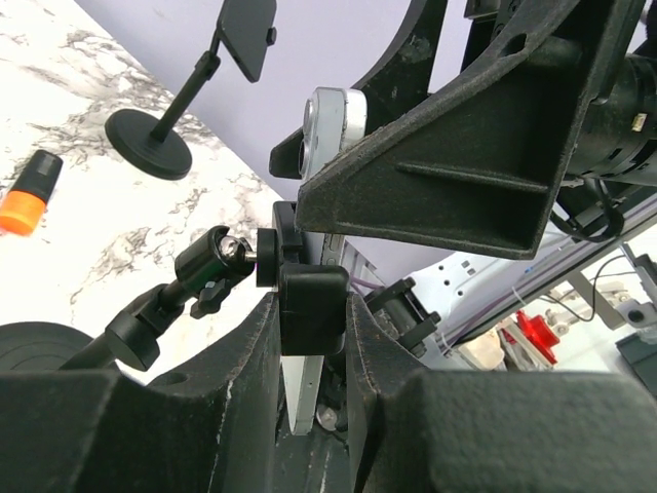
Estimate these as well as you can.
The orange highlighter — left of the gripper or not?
yes
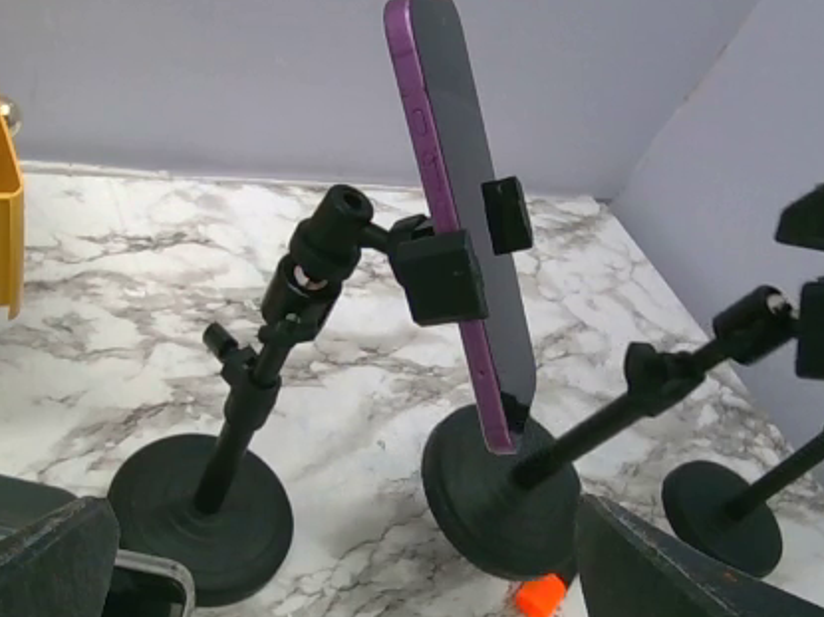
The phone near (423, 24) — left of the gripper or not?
no
